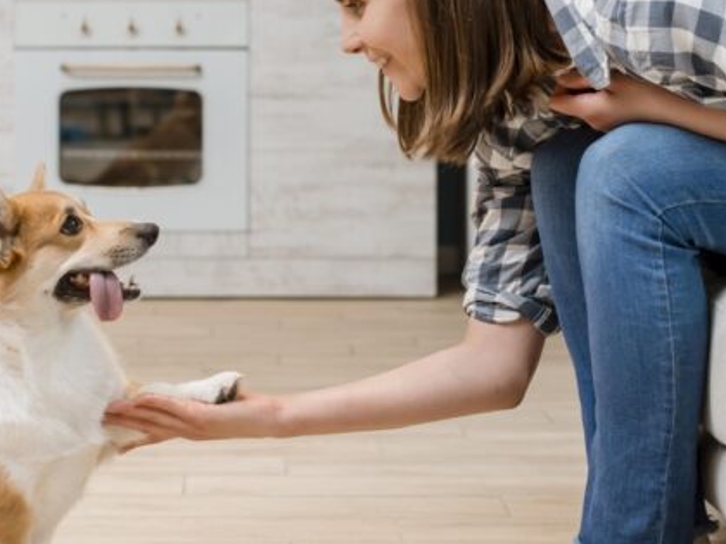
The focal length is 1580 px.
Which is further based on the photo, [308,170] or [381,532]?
[308,170]

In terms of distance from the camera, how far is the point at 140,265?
14.6ft

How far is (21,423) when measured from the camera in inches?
65.8

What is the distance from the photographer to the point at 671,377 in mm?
1423

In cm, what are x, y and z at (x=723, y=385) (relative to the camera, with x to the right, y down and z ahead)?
(32, 10, 142)

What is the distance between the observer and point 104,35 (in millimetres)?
4498

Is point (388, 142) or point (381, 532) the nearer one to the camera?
point (381, 532)

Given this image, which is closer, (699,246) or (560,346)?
(699,246)

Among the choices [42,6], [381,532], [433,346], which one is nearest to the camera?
[381,532]

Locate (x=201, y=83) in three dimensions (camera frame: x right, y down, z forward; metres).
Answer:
(-0.47, -0.55, 4.55)

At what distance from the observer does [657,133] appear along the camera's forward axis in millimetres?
1442

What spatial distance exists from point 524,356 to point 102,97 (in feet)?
9.82

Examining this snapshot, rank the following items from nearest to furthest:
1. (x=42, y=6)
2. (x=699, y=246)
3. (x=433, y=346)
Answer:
1. (x=699, y=246)
2. (x=433, y=346)
3. (x=42, y=6)

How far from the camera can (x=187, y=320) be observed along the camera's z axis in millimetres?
4161

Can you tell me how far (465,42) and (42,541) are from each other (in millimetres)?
736

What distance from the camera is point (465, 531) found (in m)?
2.09

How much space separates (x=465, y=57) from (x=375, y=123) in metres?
3.17

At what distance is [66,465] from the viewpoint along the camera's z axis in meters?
1.70

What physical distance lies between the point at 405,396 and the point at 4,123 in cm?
308

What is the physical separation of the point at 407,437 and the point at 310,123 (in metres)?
2.05

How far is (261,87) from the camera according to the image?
15.0 feet

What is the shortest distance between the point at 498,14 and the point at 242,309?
9.78 feet

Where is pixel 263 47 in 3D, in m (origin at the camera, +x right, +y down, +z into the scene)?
(-0.29, -0.65, 4.56)
